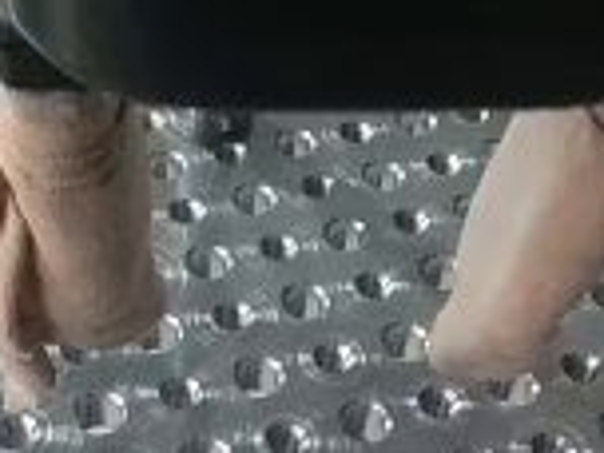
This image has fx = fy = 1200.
The distance between the camera and the spot at 184,220 comes out to 23.8 centimetres.
The 3D distance between the spot at 558,399 and the spot at 323,383 comes to 4.1 centimetres.
The distance from the camera to the spot at 407,228 is 24.4 centimetres.
